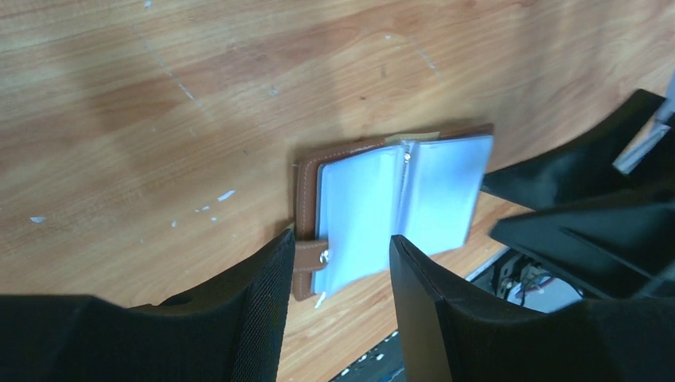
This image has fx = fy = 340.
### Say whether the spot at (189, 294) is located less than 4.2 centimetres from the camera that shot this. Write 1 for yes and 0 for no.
0

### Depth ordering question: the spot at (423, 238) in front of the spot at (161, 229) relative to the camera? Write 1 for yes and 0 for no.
0

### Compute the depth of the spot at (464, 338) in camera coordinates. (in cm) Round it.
6

